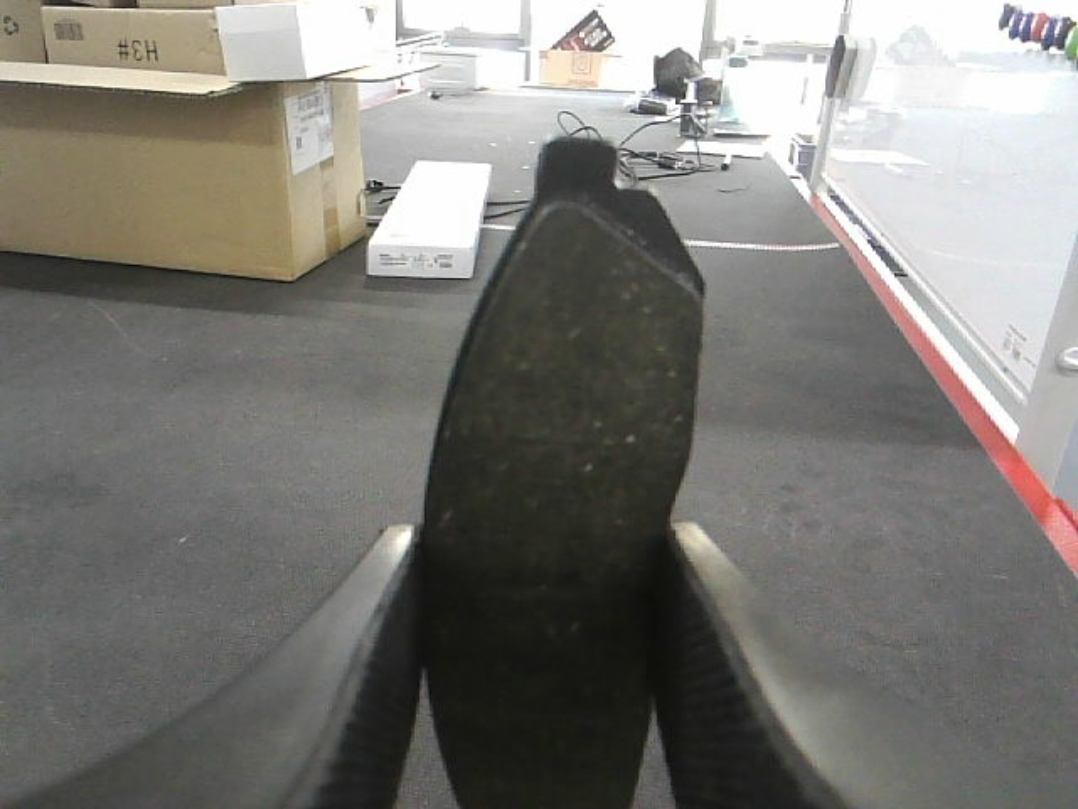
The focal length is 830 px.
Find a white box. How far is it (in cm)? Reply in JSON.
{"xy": [425, 236], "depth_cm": 113.1}
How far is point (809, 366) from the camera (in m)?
0.90
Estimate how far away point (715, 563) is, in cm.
11.0
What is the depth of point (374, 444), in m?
0.71
